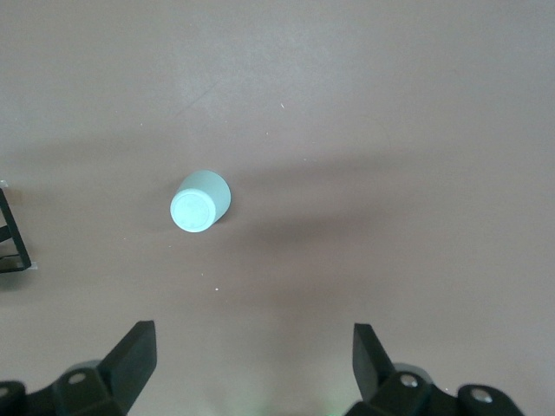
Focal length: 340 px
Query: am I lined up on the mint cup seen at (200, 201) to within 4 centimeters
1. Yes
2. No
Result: 2.
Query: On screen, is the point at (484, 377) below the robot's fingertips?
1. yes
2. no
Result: 1.
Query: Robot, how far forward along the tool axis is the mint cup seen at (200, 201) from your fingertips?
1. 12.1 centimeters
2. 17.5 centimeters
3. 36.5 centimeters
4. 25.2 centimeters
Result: 4.
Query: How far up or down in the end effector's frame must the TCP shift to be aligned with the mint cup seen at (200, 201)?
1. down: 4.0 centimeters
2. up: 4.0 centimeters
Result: 2.
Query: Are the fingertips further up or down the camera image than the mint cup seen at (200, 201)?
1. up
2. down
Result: 2.
